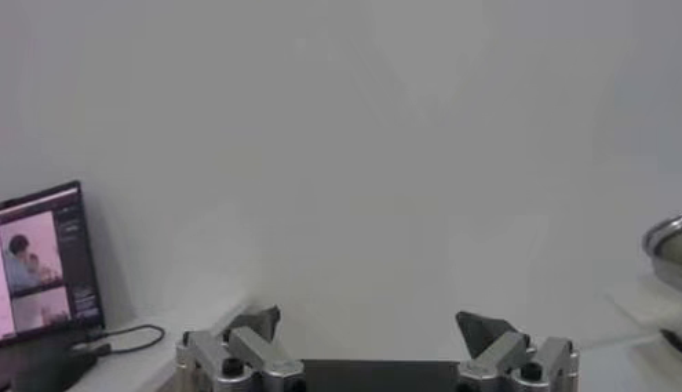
<question>I want to know how far the laptop at [4, 275] is from the camera. Report lengths in mm. Digits only.</question>
<answer>778</answer>
<question>I'd like the distance from the camera to point [481, 6]. Report lengths in mm. Digits only.</question>
<answer>647</answer>
<question>So how far away from us is point [403, 84] in this picture in mm? Digits only.</question>
<answer>677</answer>
<question>Find the real distance, not the image one, between the laptop at [4, 275] and point [150, 366]. Report lengths in mm. Digits only.</question>
<answer>462</answer>
<question>What is the direct line distance between point [175, 249] and point [630, 120] in mm? Digits only.</question>
<answer>724</answer>
<question>please estimate depth for point [307, 17]
Report lengths in mm. Digits only.</question>
<answer>694</answer>
